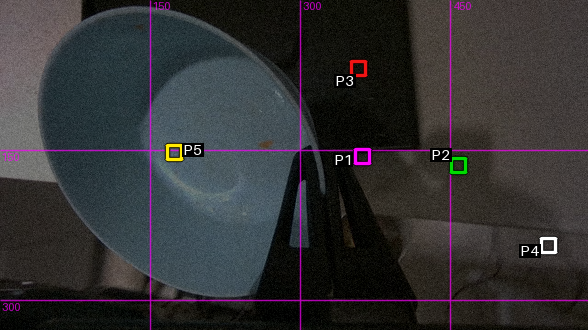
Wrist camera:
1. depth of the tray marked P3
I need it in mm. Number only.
296
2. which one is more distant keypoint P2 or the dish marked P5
keypoint P2
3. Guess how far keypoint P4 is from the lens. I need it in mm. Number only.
1007
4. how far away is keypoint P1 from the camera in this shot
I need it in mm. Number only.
291
